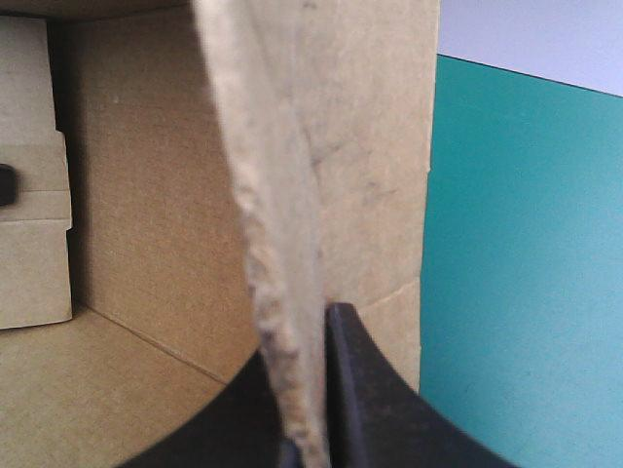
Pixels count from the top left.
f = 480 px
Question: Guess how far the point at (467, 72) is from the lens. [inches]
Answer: The z-distance from the camera to the point at (467, 72) is 19.9 inches.

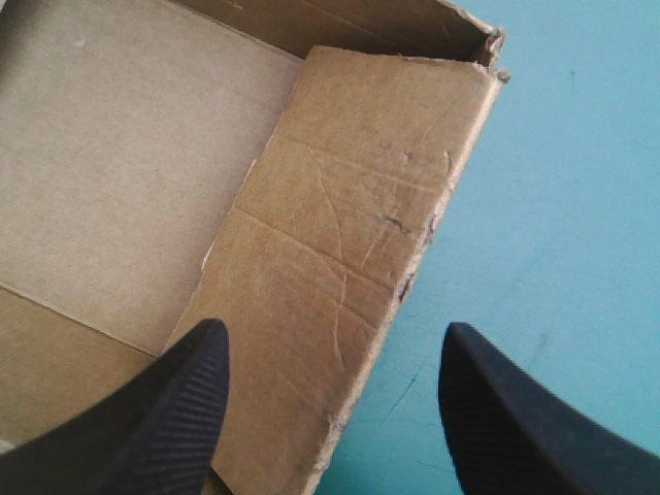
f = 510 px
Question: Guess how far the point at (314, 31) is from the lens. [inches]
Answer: The z-distance from the camera to the point at (314, 31) is 9.5 inches.

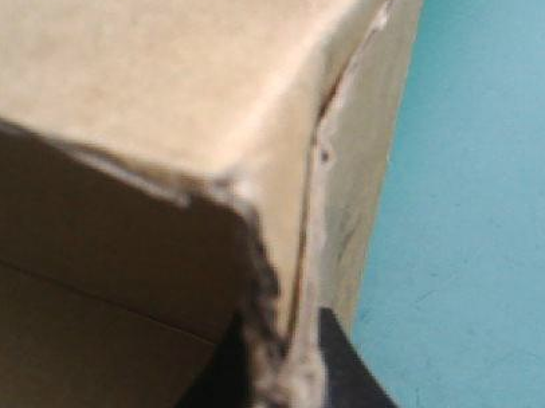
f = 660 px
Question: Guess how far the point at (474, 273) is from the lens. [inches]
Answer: The z-distance from the camera to the point at (474, 273) is 11.2 inches.

